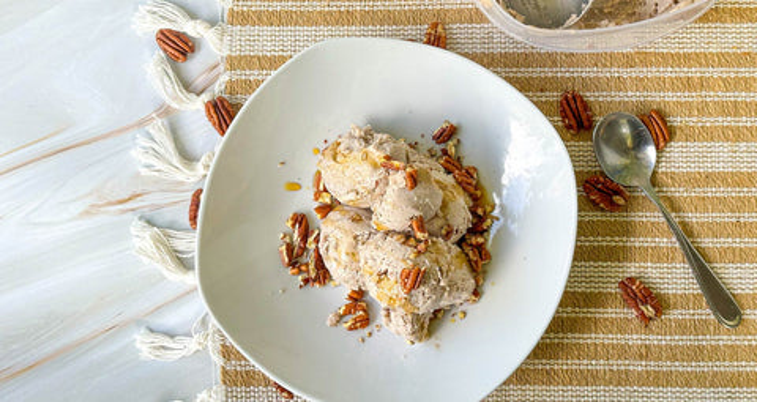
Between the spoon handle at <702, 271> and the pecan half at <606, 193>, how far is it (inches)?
2.8
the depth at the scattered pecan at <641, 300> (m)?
0.521
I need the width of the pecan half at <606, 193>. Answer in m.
0.016
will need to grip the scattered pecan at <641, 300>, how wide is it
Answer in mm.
15
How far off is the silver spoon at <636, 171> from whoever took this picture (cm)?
52.3
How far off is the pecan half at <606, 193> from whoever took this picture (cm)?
52.6
